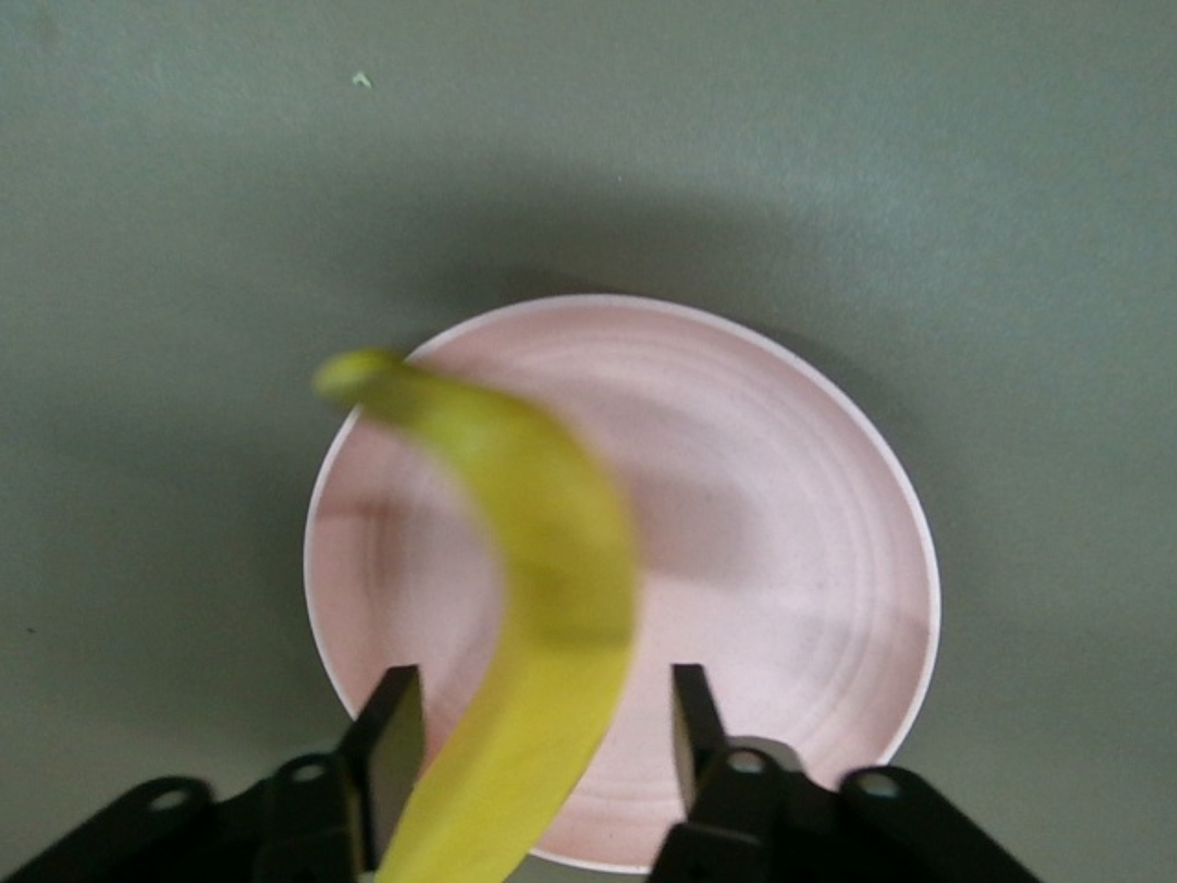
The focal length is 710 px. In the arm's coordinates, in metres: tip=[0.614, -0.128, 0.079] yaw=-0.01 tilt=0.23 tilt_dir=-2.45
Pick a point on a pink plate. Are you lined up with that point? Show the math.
Pink plate: pixel (791, 534)
Where the gripper would land: (582, 606)
Offset right in the image ≈ 0.061 m
Offset up in the image ≈ 0.017 m
Image right, in the arm's axes = (cos(yaw), sin(yaw)) = (cos(-0.01), sin(-0.01)) = (1.000, -0.010)
Image up, in the arm's axes = (-sin(yaw), cos(yaw)) = (0.010, 1.000)
Move = offset right * image right + offset up * image up = 0.061 * (1.000, -0.010) + 0.017 * (0.010, 1.000) = (0.061, 0.016) m
New position = tip + move = (0.614, -0.128) + (0.061, 0.016) = (0.675, -0.112) m
Distance to move = sqrt(0.061^2 + 0.016^2) = 0.063 m
Lined up (within 0.02 m)? 0.063 >= 0.02, so no
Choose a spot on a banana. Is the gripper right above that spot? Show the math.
Banana: pixel (536, 609)
Where the gripper would land: (582, 606)
Offset right in the image ≈ -0.014 m
Offset up in the image ≈ -0.001 m
Image right, in the arm's axes = (cos(yaw), sin(yaw)) = (cos(-0.01), sin(-0.01)) = (1.000, -0.010)
Image up, in the arm's axes = (-sin(yaw), cos(yaw)) = (0.010, 1.000)
Move = offset right * image right + offset up * image up = -0.014 * (1.000, -0.010) + (-0.001) * (0.010, 1.000) = (-0.014, -0.001) m
New position = tip + move = (0.614, -0.128) + (-0.014, -0.001) = (0.600, -0.129) m
Distance to move = sqrt((-0.014)^2 + (-0.001)^2) = 0.014 m
Lined up (within 0.02 m)? 0.014 < 0.02, so yes
